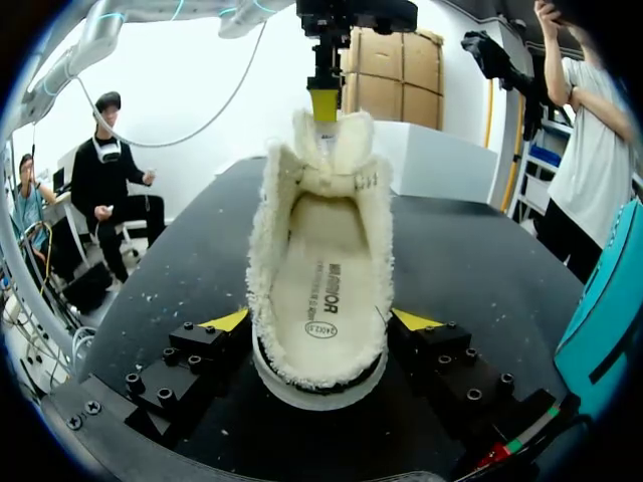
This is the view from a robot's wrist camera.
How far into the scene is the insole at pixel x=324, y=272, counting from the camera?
around 14.6 cm
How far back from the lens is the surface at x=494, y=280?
around 17.5 cm
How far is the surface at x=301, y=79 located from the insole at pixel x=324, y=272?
around 156.2 cm
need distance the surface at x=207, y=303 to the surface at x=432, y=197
around 43.9 cm
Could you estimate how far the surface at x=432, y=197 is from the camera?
around 40.2 cm
